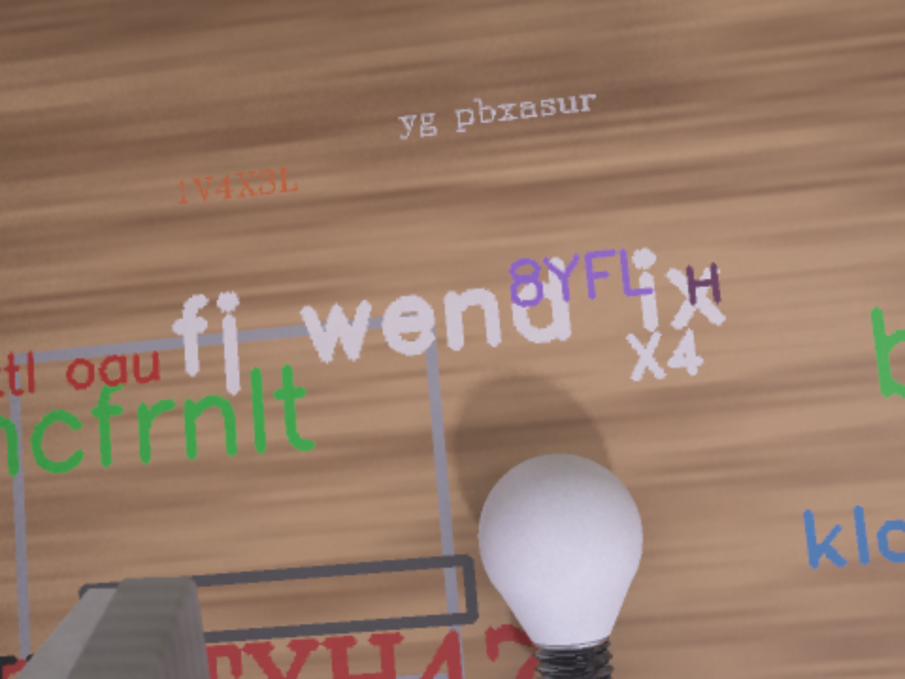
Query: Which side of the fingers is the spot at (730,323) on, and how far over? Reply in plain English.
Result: It comes to 5.2cm right.
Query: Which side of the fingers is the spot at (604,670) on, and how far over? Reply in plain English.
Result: It comes to 1.8cm right.
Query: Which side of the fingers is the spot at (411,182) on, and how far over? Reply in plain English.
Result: It comes to 2.3cm left.
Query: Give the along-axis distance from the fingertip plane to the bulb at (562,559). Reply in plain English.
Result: Close to 7.5cm.
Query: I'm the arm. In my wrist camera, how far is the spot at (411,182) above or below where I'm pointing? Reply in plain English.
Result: Around 1.7cm up, I think.
